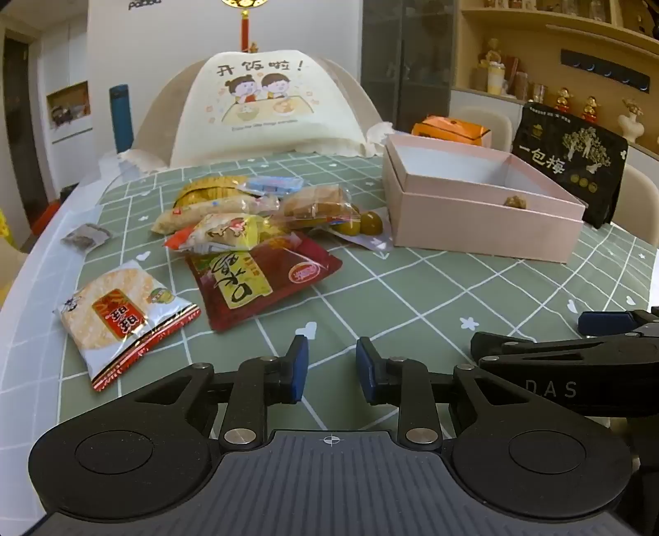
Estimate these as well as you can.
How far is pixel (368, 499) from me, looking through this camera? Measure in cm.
Depth: 4.3 centimetres.
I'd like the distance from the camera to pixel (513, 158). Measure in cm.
It's 37.8 centimetres away.
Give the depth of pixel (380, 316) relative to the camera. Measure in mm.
Looks like 200 millimetres.
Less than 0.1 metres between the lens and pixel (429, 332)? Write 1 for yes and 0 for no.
0
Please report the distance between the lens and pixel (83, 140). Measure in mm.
2368 millimetres or so.
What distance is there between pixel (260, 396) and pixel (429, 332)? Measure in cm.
~14.1 centimetres
